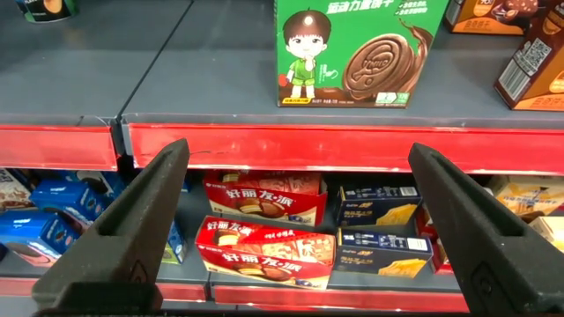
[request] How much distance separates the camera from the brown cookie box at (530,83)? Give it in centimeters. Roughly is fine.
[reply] 22 cm
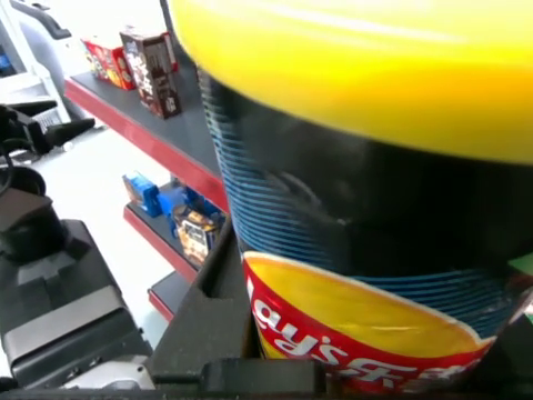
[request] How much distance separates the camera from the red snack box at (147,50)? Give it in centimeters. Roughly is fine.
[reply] 64 cm
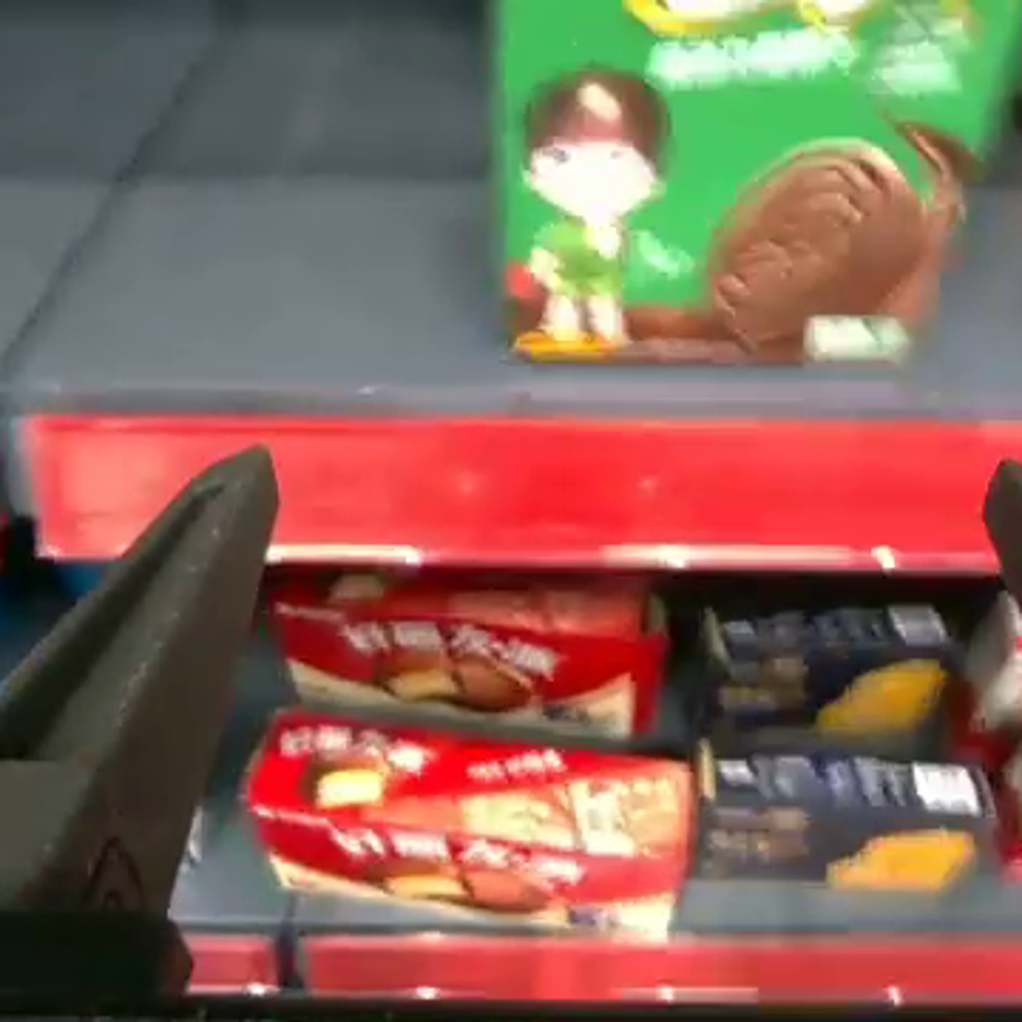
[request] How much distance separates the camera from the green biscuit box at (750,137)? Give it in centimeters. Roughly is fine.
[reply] 21 cm
